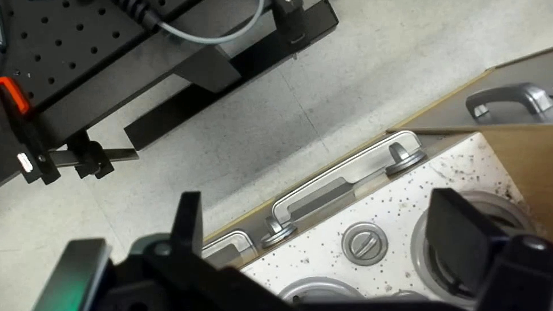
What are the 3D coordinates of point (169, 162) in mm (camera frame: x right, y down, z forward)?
(-290, 19, 1116)

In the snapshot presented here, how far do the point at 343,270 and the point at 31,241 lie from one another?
100.8 centimetres

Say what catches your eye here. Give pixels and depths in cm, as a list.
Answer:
- stove [313,249]: 51.8 cm

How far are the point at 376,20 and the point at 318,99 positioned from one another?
0.770 feet

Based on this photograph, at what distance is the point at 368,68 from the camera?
1.061 meters

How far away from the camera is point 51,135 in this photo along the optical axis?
1.270 ft

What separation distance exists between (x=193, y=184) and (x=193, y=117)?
0.178 metres

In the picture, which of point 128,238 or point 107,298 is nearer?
point 107,298

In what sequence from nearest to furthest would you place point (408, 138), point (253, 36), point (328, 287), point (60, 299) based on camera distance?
point (60, 299), point (328, 287), point (408, 138), point (253, 36)

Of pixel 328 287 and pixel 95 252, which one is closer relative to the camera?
pixel 95 252

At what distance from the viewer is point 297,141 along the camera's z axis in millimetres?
1088

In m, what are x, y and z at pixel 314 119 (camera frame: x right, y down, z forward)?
(0.095, -0.092, 1.081)

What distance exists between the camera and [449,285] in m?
0.507

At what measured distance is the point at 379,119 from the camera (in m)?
1.068

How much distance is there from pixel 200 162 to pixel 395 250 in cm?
69.7

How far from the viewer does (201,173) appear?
1113mm

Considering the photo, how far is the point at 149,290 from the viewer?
10.0 cm

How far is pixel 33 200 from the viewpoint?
1136mm
